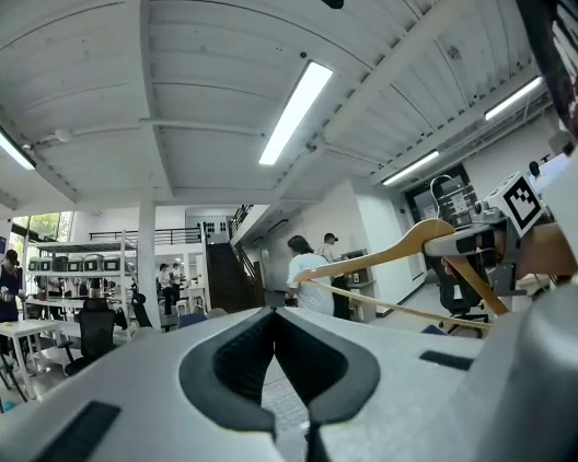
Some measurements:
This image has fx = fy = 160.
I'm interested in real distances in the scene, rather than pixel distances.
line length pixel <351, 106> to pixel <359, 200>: 190 centimetres.
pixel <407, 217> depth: 407 centimetres.
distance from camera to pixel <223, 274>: 522 centimetres.
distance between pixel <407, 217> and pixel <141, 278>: 591 centimetres.
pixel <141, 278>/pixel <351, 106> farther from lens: Pixel <141, 278>.
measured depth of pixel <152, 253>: 202 centimetres.
